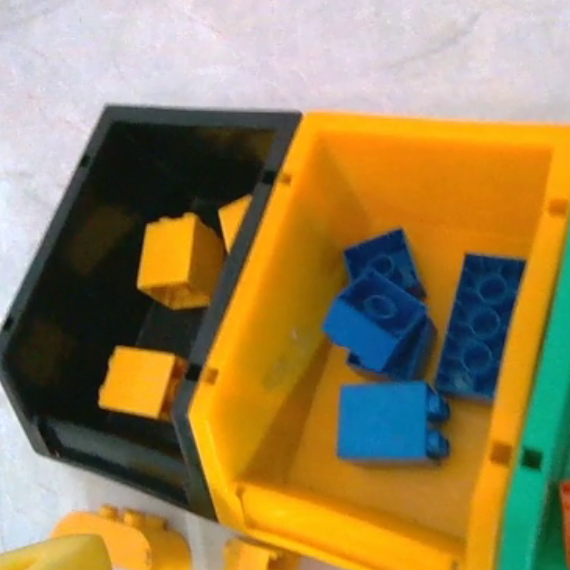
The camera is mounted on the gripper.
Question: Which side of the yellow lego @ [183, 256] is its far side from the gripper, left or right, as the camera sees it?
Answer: left

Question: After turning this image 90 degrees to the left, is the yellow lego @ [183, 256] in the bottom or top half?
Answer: bottom

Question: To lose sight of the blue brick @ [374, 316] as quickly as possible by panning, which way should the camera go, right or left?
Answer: left

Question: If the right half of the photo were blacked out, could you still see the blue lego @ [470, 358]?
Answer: no

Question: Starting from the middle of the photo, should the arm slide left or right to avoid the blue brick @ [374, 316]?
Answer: left

